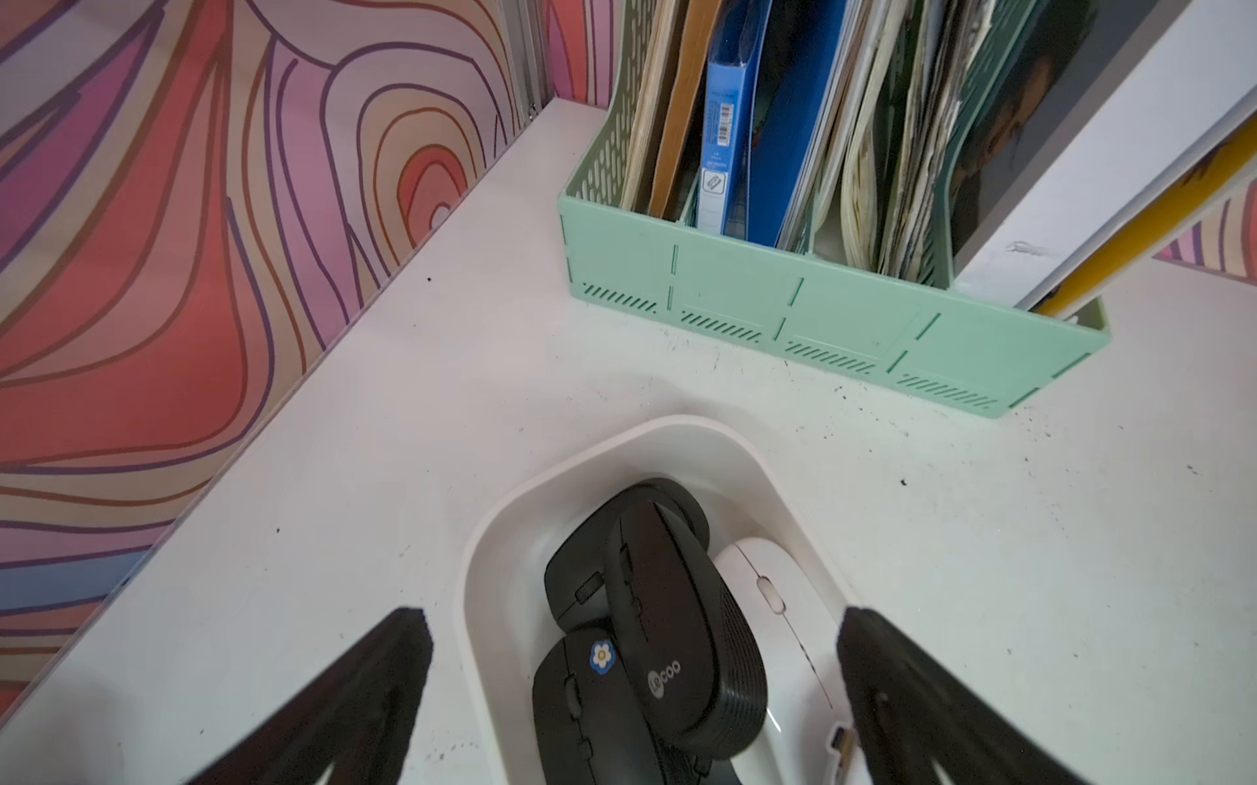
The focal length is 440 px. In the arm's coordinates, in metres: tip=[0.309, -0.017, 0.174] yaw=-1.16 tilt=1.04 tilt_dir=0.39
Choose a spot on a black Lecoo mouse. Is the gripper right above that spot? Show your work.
Black Lecoo mouse: at (679, 632)
Going straight down, the gripper lands at: (623, 662)
Error right in the picture ~ 0.022 m
Error up in the picture ~ 0.009 m
Picture right, in the arm's axes = (cos(yaw), sin(yaw)) = (cos(-1.16), sin(-1.16)) = (0.399, -0.917)
Picture up, in the arm's axes = (-sin(yaw), cos(yaw)) = (0.917, 0.399)
Move = error right * picture right + error up * picture up = 0.022 * (0.399, -0.917) + 0.009 * (0.917, 0.399) = (0.017, -0.017) m
Target = tip + move = (0.309, -0.017) + (0.017, -0.017) = (0.326, -0.034) m
Distance to move = sqrt(0.017**2 + (-0.017)**2) = 0.024 m
Lined up (within 0.02 m)? 0.024 >= 0.02, so no
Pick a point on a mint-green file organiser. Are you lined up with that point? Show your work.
Mint-green file organiser: at (816, 319)
Going straight down, the gripper lands at: (623, 662)
Error right in the picture ~ 0.126 m
Error up in the picture ~ 0.182 m
Picture right, in the arm's axes = (cos(yaw), sin(yaw)) = (cos(-1.16), sin(-1.16)) = (0.399, -0.917)
Picture up, in the arm's axes = (-sin(yaw), cos(yaw)) = (0.917, 0.399)
Move = error right * picture right + error up * picture up = 0.126 * (0.399, -0.917) + 0.182 * (0.917, 0.399) = (0.217, -0.043) m
Target = tip + move = (0.309, -0.017) + (0.217, -0.043) = (0.526, -0.060) m
Distance to move = sqrt(0.217**2 + (-0.043)**2) = 0.221 m
Lined up (within 0.02 m)? 0.221 >= 0.02, so no
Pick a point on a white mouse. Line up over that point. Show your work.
White mouse: at (771, 612)
Going straight down, the gripper lands at: (623, 662)
Error right in the picture ~ 0.065 m
Error up in the picture ~ 0.017 m
Picture right, in the arm's axes = (cos(yaw), sin(yaw)) = (cos(-1.16), sin(-1.16)) = (0.399, -0.917)
Picture up, in the arm's axes = (-sin(yaw), cos(yaw)) = (0.917, 0.399)
Move = error right * picture right + error up * picture up = 0.065 * (0.399, -0.917) + 0.017 * (0.917, 0.399) = (0.042, -0.053) m
Target = tip + move = (0.309, -0.017) + (0.042, -0.053) = (0.351, -0.070) m
Distance to move = sqrt(0.042**2 + (-0.053)**2) = 0.068 m
Lined up already (within 0.02 m)? 0.068 >= 0.02, so no
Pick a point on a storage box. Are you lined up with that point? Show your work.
Storage box: at (679, 427)
Going straight down, the gripper lands at: (623, 662)
Error right in the picture ~ 0.030 m
Error up in the picture ~ 0.104 m
Picture right, in the arm's axes = (cos(yaw), sin(yaw)) = (cos(-1.16), sin(-1.16)) = (0.399, -0.917)
Picture up, in the arm's axes = (-sin(yaw), cos(yaw)) = (0.917, 0.399)
Move = error right * picture right + error up * picture up = 0.030 * (0.399, -0.917) + 0.104 * (0.917, 0.399) = (0.107, 0.014) m
Target = tip + move = (0.309, -0.017) + (0.107, 0.014) = (0.416, -0.003) m
Distance to move = sqrt(0.107**2 + 0.014**2) = 0.108 m
Lined up (within 0.02 m)? 0.108 >= 0.02, so no
